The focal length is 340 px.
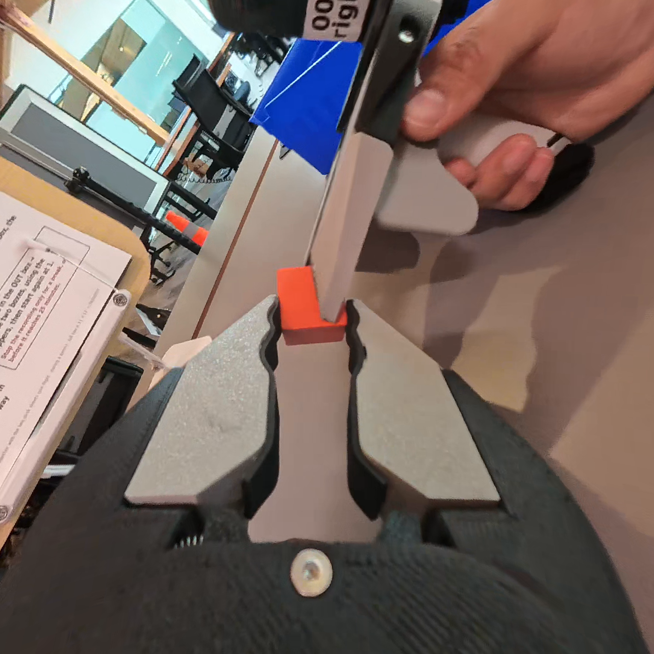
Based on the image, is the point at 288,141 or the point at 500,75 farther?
the point at 288,141

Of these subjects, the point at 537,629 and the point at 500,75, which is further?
the point at 500,75

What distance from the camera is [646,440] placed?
12.4 centimetres

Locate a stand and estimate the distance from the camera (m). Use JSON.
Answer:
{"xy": [16, 344], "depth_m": 0.284}

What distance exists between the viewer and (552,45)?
13.8cm

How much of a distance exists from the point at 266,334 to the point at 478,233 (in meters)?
0.169

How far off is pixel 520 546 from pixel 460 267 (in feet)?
0.597

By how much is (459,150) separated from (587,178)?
0.075m

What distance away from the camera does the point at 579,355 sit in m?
0.150

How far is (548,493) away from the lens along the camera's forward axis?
65mm

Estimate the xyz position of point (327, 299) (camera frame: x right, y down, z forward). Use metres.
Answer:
(0.000, -0.010, 0.124)

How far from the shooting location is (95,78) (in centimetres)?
478.4

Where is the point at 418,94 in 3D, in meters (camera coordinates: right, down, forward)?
(0.034, -0.087, 0.132)

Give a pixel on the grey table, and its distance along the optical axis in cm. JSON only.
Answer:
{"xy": [615, 322], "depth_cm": 14.7}

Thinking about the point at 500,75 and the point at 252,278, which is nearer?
the point at 500,75

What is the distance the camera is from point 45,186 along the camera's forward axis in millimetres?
315

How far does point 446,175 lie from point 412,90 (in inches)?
1.34

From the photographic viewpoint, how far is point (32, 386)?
284 mm

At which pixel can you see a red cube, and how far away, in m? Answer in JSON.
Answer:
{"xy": [302, 308], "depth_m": 0.130}

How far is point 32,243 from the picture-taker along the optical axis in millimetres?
298
